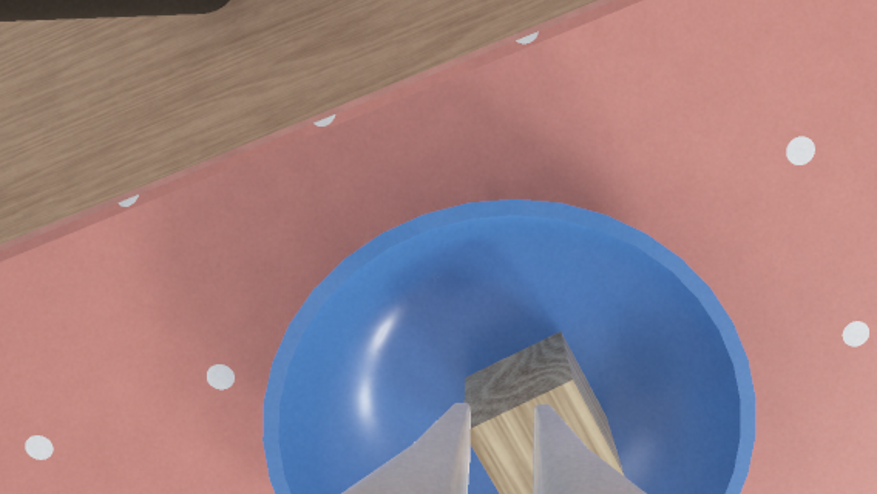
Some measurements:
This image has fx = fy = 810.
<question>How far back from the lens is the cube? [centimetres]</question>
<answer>The z-distance from the camera to the cube is 15.2 centimetres.</answer>
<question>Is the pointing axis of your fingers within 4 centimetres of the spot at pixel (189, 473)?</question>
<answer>No.</answer>
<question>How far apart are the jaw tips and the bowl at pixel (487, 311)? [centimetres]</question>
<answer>The distance from the fingertips to the bowl is 4.9 centimetres.</answer>
